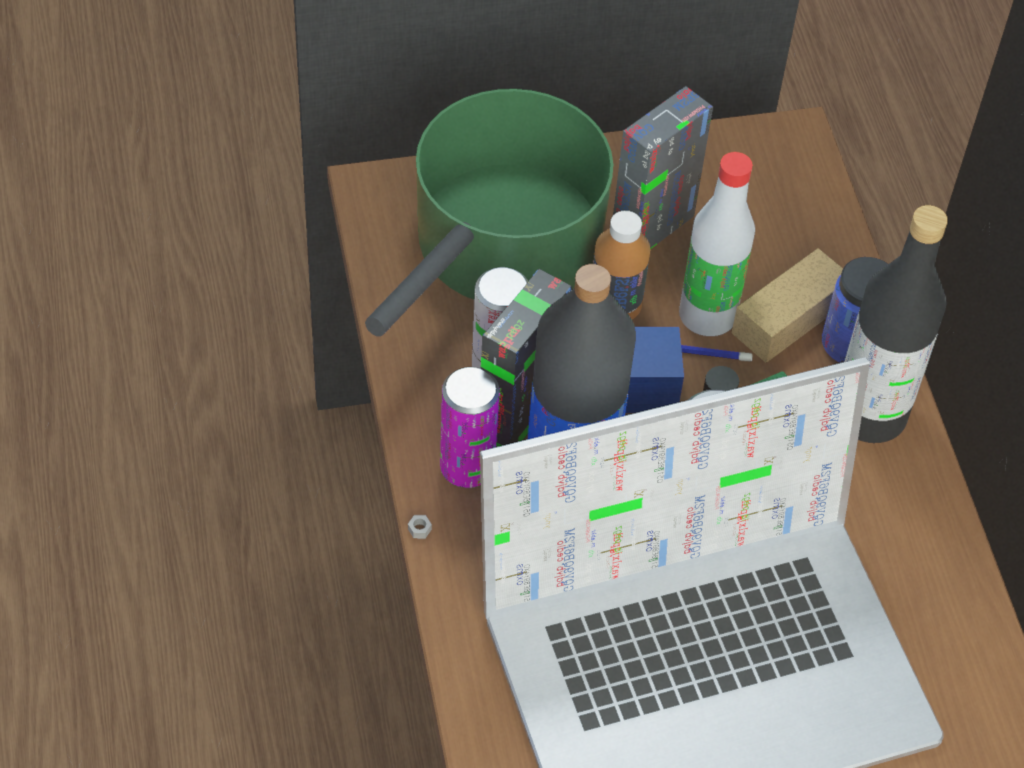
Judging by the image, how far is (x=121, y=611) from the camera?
2.739m

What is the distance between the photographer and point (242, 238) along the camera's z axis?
3103 mm

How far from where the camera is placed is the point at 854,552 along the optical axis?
80.45 inches

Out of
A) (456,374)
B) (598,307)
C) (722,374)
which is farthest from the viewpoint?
(722,374)

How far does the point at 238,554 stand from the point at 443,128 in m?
0.799

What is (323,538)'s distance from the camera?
2815 millimetres

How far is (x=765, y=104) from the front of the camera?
8.528 ft

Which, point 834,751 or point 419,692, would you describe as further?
point 419,692

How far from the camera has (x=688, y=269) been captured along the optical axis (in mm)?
2150

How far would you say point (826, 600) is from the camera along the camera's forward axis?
201.0 centimetres

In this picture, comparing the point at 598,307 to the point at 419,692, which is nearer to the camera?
the point at 598,307

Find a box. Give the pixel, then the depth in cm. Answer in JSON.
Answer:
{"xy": [664, 164], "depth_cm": 215.8}

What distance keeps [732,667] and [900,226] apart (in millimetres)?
1351

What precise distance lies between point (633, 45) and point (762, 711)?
86.9 cm

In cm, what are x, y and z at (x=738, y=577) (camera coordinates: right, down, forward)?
(21.3, 18.2, 202.1)

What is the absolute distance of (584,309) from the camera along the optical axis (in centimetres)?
185.4

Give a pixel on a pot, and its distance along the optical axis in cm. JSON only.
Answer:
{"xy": [506, 190], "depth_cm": 229.9}

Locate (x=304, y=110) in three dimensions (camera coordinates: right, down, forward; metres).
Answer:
(-0.236, -0.312, 2.448)

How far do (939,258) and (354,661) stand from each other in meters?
0.888
